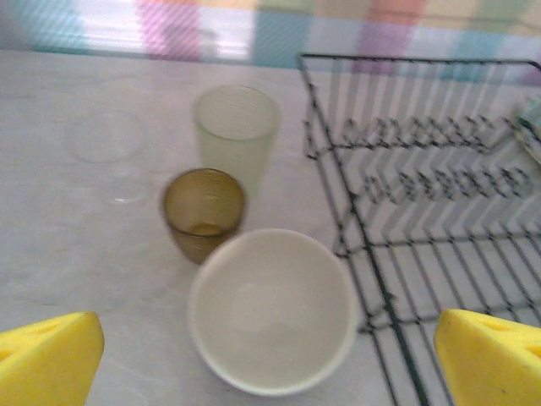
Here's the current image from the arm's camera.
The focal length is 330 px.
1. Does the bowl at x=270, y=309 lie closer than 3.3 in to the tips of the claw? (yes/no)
no
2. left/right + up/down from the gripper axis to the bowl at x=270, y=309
right by 0.2 in; down by 5.5 in
